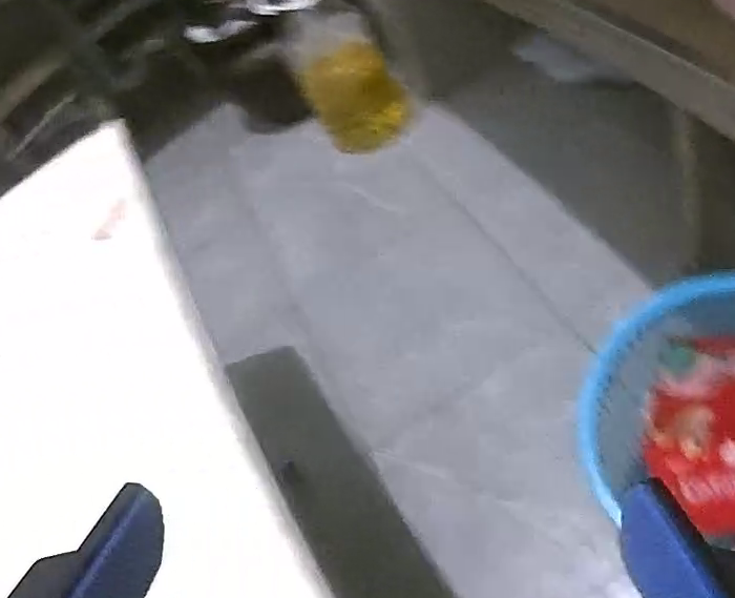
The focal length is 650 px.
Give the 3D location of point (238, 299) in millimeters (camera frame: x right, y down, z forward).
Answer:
(-213, -1, 1061)

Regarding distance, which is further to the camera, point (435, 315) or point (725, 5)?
point (435, 315)

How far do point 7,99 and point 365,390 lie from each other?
123.2cm

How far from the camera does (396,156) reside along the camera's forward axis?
1090mm

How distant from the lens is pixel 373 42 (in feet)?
3.49

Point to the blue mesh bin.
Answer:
(600, 431)

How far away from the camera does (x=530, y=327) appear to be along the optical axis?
779 millimetres

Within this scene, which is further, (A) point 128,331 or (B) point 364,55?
(B) point 364,55

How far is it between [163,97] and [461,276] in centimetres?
99.0

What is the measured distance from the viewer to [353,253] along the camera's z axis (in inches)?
39.30

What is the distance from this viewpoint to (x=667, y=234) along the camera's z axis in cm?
75.8

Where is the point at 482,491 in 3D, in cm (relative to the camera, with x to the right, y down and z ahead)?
(12.6, 21.1, 68.3)

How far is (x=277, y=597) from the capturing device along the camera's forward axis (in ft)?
0.68

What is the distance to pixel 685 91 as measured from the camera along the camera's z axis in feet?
1.46

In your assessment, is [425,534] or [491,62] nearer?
[425,534]

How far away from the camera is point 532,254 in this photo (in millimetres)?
841

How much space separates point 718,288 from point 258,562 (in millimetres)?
433

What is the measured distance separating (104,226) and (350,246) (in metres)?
0.61
